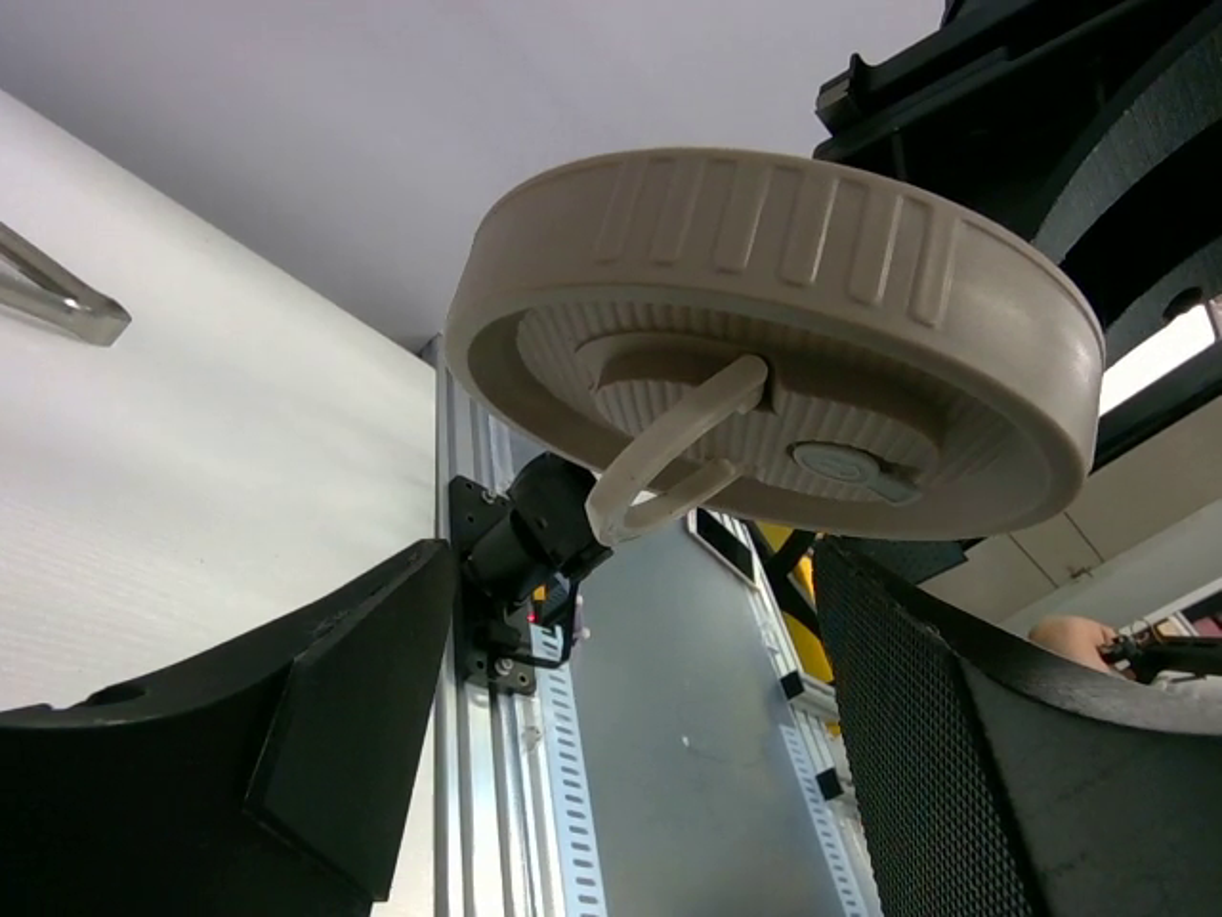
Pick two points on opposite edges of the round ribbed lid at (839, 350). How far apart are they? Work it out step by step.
Physical size ~ 9.6 cm
Opposite edges: (466, 271), (1097, 406)
Size in pixels = sqrt((1097 - 466)**2 + (406 - 271)**2) = 645 px
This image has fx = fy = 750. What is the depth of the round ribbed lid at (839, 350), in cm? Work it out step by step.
Distance from the camera = focal length * physical size / size in pixels = 750 * 9.6 / 645 = 11.2 cm
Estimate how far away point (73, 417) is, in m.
0.416
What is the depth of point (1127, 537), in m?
4.007
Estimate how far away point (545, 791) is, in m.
0.515
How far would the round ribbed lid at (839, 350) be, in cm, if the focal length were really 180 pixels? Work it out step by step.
Distance from the camera = focal length * physical size / size in pixels = 180 * 9.6 / 645 = 2.7 cm
